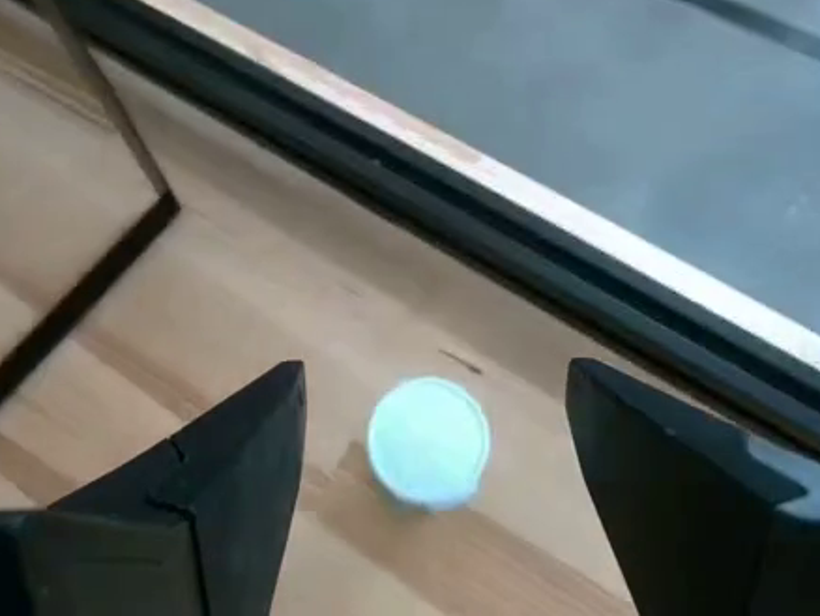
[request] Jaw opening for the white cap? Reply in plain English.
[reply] Maybe 2.5 cm.
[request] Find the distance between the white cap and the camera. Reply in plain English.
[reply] It's about 12.9 cm away.
